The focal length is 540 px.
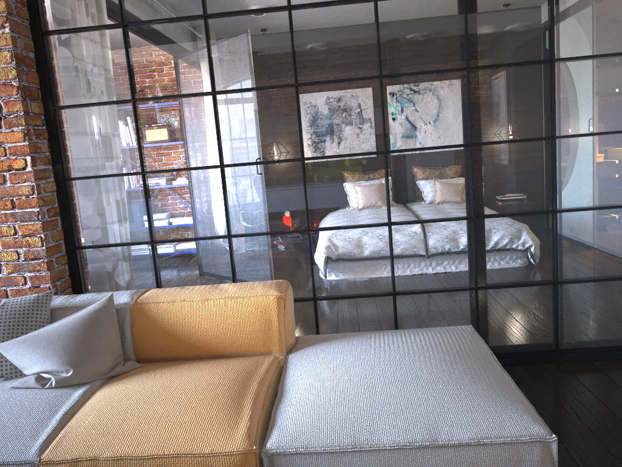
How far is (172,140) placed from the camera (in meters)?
2.82

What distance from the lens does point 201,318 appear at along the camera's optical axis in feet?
7.75

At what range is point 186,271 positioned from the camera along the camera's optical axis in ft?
9.60

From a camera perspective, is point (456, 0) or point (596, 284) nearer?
point (456, 0)

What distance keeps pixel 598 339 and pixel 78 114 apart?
2991 mm

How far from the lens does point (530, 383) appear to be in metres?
2.67

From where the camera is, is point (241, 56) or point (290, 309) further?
point (241, 56)

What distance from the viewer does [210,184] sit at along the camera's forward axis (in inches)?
112

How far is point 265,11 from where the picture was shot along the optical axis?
2.69 meters

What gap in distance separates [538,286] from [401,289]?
72cm

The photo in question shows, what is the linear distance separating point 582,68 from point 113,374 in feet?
8.49

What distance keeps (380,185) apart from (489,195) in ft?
1.84

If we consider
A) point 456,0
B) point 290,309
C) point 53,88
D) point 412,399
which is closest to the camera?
point 412,399

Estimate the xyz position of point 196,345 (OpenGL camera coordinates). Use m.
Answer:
(-0.50, -0.48, -2.36)

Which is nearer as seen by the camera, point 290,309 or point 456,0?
point 290,309

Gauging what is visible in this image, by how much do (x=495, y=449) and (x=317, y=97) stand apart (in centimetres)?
183

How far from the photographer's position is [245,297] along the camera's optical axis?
2.38m

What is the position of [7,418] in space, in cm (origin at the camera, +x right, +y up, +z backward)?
(-105, -62, -186)

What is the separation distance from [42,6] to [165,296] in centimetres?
163

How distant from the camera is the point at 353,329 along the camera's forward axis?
293cm

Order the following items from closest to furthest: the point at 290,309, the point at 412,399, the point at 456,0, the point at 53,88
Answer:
1. the point at 412,399
2. the point at 290,309
3. the point at 456,0
4. the point at 53,88

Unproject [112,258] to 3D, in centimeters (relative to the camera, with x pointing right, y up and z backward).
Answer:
(-108, -12, -294)

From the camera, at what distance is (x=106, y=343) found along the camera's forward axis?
224cm
